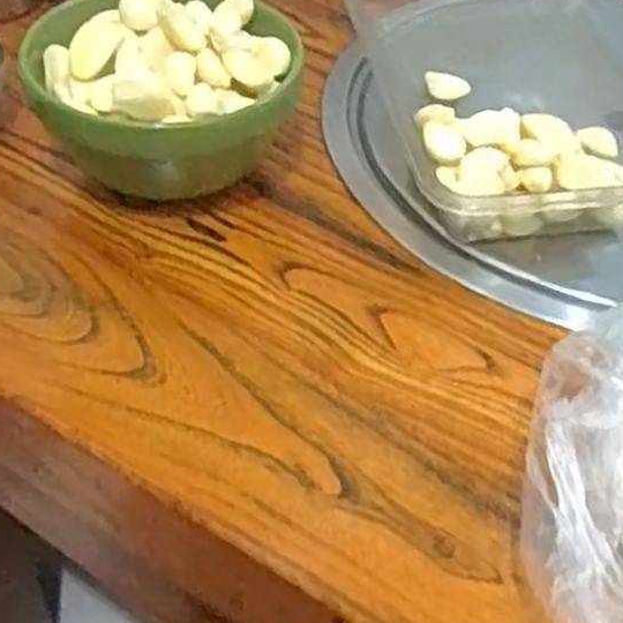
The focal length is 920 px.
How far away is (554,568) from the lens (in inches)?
13.20

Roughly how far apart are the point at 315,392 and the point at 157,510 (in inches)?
3.56

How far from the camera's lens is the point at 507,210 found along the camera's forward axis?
0.489 meters

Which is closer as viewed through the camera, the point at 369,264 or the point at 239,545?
the point at 239,545

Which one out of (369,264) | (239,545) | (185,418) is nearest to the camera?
(239,545)

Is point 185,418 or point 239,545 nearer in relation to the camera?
point 239,545

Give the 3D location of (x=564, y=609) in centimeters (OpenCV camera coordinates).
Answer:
(9.0, 10.6, 32.7)

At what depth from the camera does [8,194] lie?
0.540m

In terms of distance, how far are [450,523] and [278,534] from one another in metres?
0.074

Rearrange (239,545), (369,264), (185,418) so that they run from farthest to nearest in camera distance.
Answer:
(369,264) → (185,418) → (239,545)

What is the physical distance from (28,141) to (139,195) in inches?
3.90

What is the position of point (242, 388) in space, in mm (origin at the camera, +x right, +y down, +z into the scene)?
(-32, 36, 445)

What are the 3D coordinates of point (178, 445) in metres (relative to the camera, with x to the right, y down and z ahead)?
(-0.059, 0.060, 0.422)

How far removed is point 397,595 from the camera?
0.376 m

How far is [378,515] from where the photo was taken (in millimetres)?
401

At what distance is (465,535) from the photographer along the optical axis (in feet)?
1.297

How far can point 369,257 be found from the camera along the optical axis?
0.516m

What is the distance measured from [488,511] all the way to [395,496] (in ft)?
0.135

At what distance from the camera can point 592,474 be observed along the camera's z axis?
0.390 meters

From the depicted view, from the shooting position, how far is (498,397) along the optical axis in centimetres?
44.9

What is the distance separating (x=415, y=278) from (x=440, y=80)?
177 millimetres

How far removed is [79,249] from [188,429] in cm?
14.1
